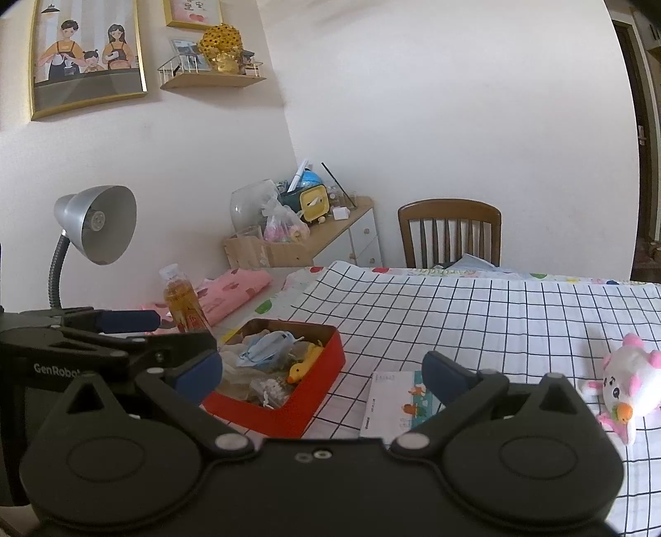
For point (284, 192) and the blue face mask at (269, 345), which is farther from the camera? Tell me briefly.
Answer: It would be point (284, 192).
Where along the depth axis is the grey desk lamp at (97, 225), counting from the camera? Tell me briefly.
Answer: Its depth is about 0.418 meters.
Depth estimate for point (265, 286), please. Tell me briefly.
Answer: Approximately 0.811 meters.
